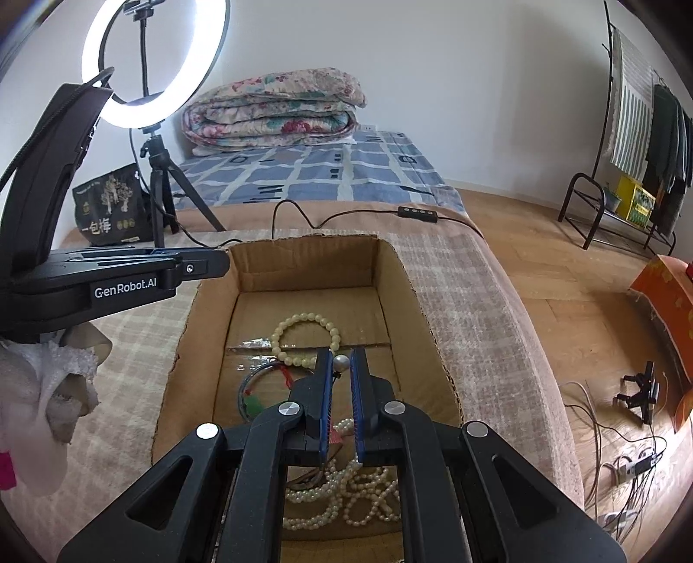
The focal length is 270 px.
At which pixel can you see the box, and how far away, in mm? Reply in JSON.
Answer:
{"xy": [399, 277], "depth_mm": 224}

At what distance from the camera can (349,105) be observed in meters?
0.824

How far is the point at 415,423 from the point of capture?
0.067 meters

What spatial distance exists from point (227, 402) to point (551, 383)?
31.9 centimetres

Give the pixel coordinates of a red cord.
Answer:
[286, 376]

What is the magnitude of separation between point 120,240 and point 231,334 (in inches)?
14.61

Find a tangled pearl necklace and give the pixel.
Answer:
[346,498]

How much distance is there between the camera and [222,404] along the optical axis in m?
0.187

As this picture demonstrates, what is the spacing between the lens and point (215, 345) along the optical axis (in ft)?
0.697

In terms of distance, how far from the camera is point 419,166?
0.743 meters

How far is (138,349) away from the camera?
224 millimetres

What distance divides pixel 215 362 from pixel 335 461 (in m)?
0.128

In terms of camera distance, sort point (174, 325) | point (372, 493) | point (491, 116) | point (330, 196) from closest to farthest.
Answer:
1. point (372, 493)
2. point (174, 325)
3. point (330, 196)
4. point (491, 116)

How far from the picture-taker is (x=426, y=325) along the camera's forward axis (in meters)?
0.177

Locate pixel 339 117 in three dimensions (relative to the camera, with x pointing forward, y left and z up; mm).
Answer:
(862, 4, 645)

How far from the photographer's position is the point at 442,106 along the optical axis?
113.9cm

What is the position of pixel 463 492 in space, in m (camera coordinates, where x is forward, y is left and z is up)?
(0.049, -0.032, -0.054)

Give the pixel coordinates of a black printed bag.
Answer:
(110,207)

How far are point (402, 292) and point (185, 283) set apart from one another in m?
0.265

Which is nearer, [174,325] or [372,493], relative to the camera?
[372,493]

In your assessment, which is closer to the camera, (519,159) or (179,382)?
(179,382)

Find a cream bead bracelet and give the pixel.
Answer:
(303,322)
